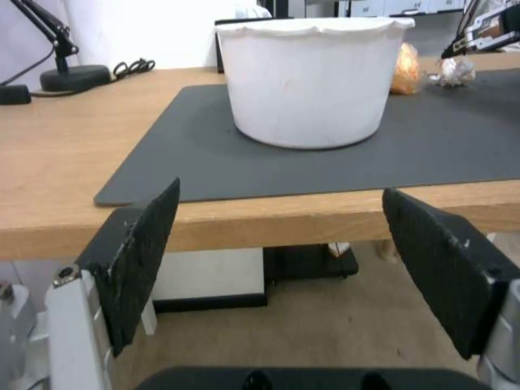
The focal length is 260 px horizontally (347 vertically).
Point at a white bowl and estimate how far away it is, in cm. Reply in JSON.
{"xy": [309, 80], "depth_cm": 26.2}
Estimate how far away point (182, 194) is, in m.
0.251
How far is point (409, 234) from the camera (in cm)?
10.5
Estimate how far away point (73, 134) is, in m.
0.391
